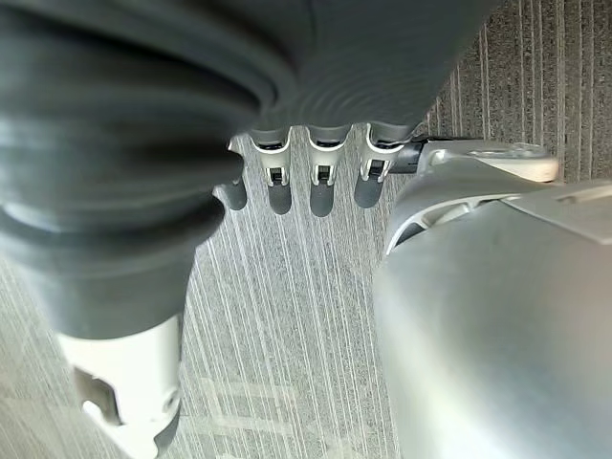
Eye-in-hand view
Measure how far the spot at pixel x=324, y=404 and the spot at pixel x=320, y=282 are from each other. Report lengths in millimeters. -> approximately 369 millimeters
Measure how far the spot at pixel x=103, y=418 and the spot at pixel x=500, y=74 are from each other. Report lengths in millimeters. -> approximately 691 millimeters
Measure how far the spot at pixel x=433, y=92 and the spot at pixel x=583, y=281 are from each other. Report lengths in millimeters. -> approximately 101 millimeters
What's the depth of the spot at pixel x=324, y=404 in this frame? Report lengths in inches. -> approximately 33.4 inches
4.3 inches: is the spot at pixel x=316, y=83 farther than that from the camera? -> nope
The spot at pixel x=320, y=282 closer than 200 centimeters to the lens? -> yep
